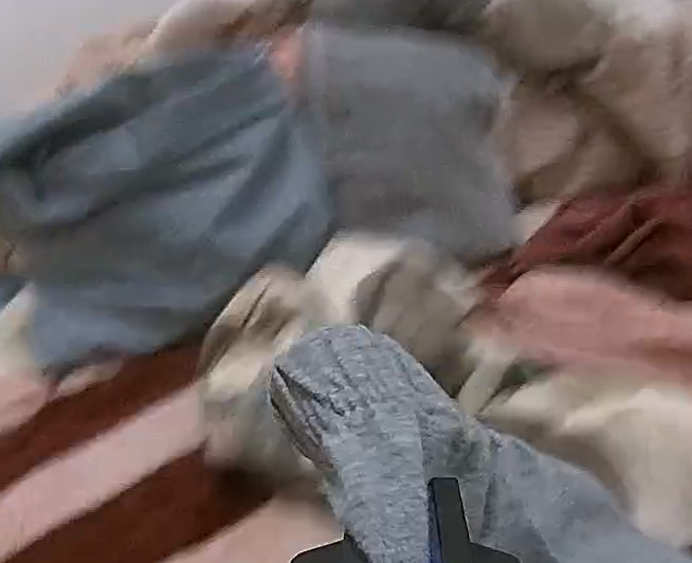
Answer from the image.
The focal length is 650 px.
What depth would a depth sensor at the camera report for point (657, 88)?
about 58.3 cm

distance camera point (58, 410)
about 45.9 cm

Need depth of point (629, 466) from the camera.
about 28.2 cm

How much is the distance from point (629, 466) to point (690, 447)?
about 3.2 cm

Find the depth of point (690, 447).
about 27.2 cm

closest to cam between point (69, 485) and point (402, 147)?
point (69, 485)

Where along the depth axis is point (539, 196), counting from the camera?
about 65.0 cm

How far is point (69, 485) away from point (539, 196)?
about 51.3 cm

